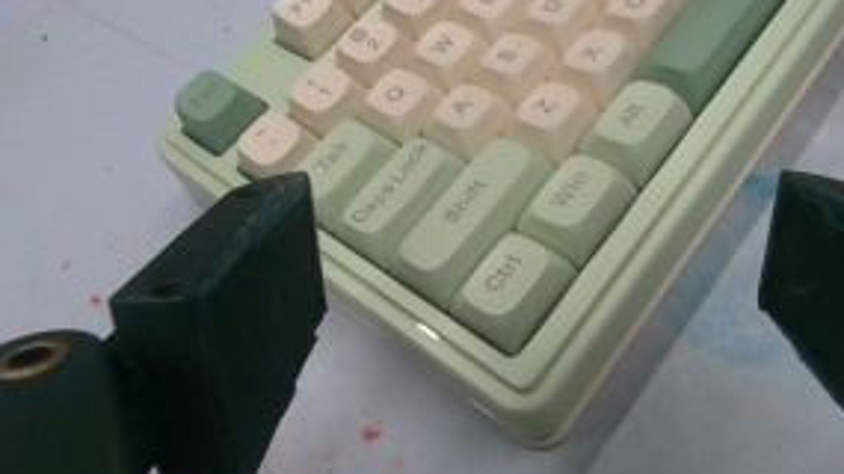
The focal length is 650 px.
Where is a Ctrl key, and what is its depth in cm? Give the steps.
Pixel: (507, 271)
Opposite edges: (479, 332), (547, 245)
Size in pixels = √((547 − 479)² + (332 − 245)²) = 110 px
True size ≈ 2.2 cm
Distance = focal length × true size ÷ size in pixels = 650 × 2.2 ÷ 110 = 13.0 cm
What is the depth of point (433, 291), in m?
0.137
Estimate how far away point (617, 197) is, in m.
0.138
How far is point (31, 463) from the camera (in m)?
0.057
